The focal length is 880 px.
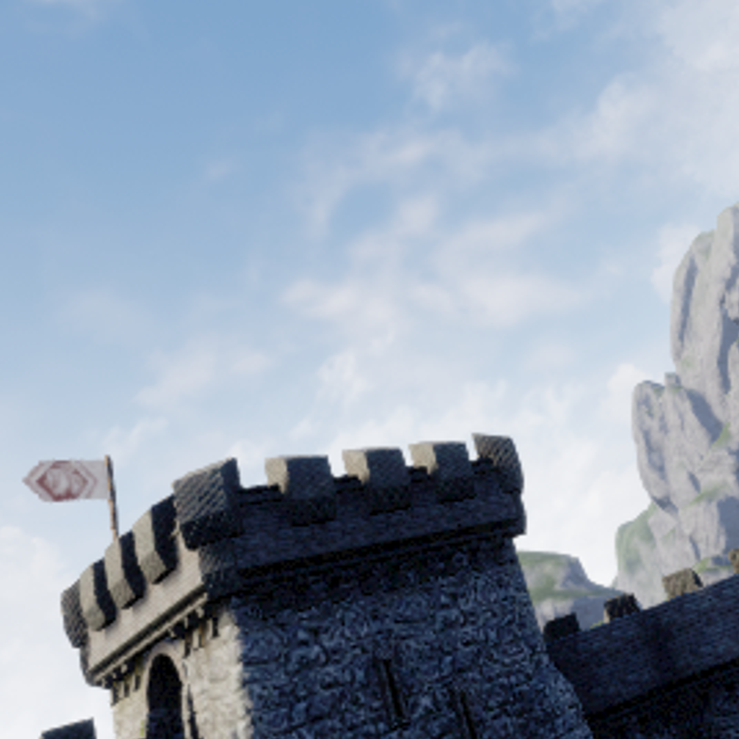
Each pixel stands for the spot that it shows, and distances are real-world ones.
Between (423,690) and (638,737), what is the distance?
9771 mm

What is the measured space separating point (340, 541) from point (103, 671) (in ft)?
33.1

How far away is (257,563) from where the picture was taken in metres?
25.2

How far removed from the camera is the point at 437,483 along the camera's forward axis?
2881cm

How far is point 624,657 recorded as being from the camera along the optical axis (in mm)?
31636

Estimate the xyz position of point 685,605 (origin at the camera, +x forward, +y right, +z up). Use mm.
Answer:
(31952, 11726, -8560)

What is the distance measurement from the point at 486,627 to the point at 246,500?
28.0ft

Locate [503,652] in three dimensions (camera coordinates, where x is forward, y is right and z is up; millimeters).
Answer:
(28186, 4392, -8528)

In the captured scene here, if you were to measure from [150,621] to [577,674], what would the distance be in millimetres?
13928

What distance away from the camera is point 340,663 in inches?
1012

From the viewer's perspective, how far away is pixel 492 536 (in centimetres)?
2938

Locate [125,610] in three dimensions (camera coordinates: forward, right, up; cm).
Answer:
(2996, -684, -697)

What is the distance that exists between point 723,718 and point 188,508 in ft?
65.9

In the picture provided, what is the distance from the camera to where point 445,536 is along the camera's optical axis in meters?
28.5

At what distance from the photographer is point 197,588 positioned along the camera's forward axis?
83.6 feet

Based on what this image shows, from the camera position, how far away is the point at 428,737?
85.1ft

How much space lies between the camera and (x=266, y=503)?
26138 millimetres

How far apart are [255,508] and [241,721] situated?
202 inches
